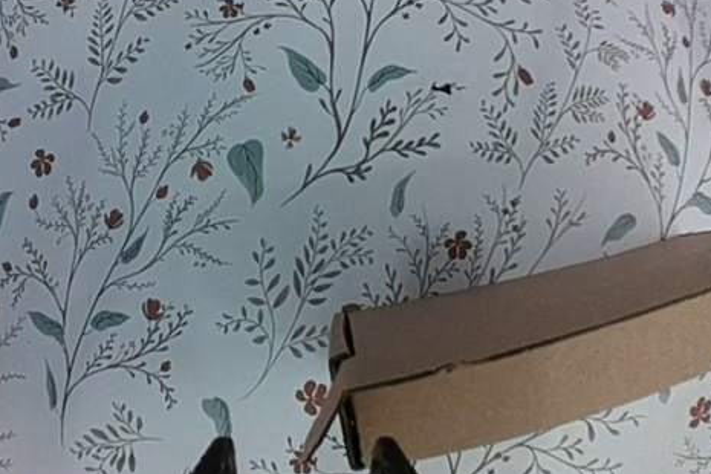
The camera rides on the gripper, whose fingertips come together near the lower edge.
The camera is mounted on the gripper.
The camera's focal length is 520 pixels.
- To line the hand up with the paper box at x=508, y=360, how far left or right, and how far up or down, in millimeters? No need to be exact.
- Right: 40 millimeters, then up: 18 millimeters
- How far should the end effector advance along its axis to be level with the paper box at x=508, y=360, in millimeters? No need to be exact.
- 9 millimeters
